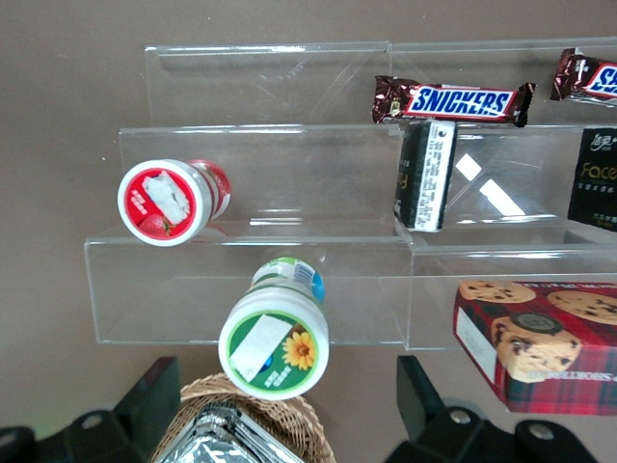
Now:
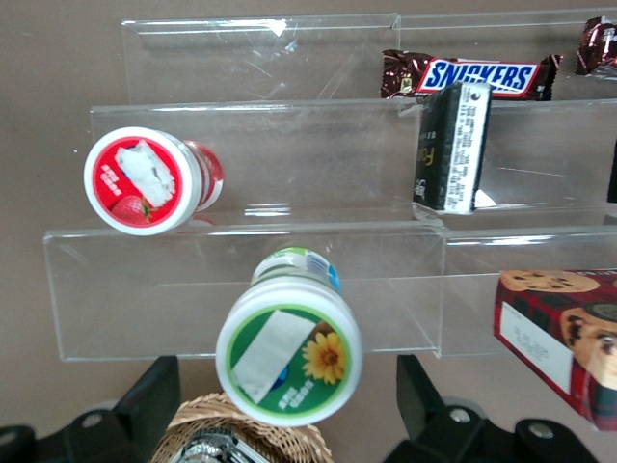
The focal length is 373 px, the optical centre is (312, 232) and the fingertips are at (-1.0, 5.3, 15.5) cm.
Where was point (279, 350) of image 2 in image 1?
[265, 343]
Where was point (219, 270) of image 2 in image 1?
[226, 270]
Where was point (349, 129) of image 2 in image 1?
[341, 151]
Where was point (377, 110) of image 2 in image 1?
[366, 134]
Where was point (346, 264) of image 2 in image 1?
[330, 271]
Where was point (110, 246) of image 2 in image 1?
[137, 252]
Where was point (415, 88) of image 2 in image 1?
[403, 111]
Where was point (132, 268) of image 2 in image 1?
[155, 269]
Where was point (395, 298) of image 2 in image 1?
[371, 300]
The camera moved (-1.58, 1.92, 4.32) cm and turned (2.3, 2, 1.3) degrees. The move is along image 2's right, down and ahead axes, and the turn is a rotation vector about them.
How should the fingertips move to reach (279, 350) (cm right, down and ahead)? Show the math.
In image 1: (265, 343)
Lens distortion: small
With the camera's turn undone = (265, 343) rotated by (-2.3, -2, -1.3) degrees = (254, 361)
Parallax in x = 254 - 279 = -25 px
Pixels from centre = 254 - 312 = -58 px
Depth = (focal length * move right - pixels from centre * move ahead) / parallax = (373 * (-1.58) - (-58) * 4.32) / (-25) = (-589.34 - (-250.56)) / (-25) = -338.78 / (-25) = 13.6 cm
Right of the camera = (x - centre x) * depth / focal length = (279 - 312) * 13.6 / 373 = -1.2 cm
Down from the camera = (y - centre y) * depth / focal length = (350 - 232) * 13.6 / 373 = 4.3 cm
Offset = (right, down, depth) - fingertips = (-1.2, 4.3, 13.6) - (-1.0, 5.3, 15.5) = (-0.2, -1.0, -1.9) cm
Between the fingers? maybe
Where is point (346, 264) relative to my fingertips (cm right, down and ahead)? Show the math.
In image 1: (330, 271)
Lens distortion: small
With the camera's turn undone = (330, 271) rotated by (-2.3, -2, -1.3) degrees = (318, 286)
Parallax in x = 318 - 346 = -28 px
Pixels from centre = 318 - 312 = 6 px
Depth = (focal length * move right - pixels from centre * move ahead) / parallax = (373 * (-1.58) - 6 * 4.32) / (-28) = (-589.34 - 25.92) / (-28) = -615.26 / (-28) = 22.0 cm
Right of the camera = (x - centre x) * depth / focal length = (346 - 312) * 22.0 / 373 = 2.0 cm
Down from the camera = (y - centre y) * depth / focal length = (264 - 232) * 22.0 / 373 = 1.9 cm
Offset = (right, down, depth) - fingertips = (2.0, 1.9, 22.0) - (-1.0, 5.3, 15.5) = (3.0, -3.4, 6.5) cm
Between the fingers? no
